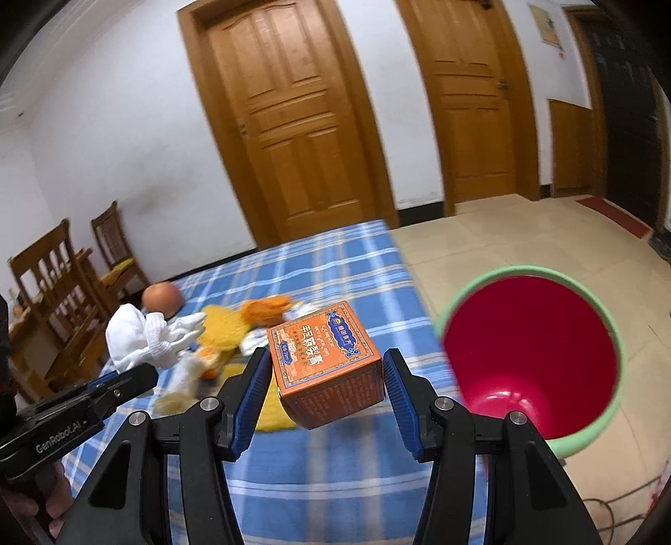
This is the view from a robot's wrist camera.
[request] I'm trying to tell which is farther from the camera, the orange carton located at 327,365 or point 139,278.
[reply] point 139,278
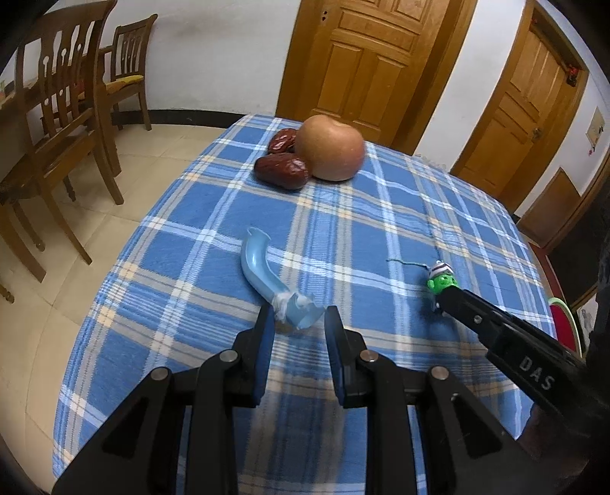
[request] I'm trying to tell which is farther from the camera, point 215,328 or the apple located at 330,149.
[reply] apple located at 330,149
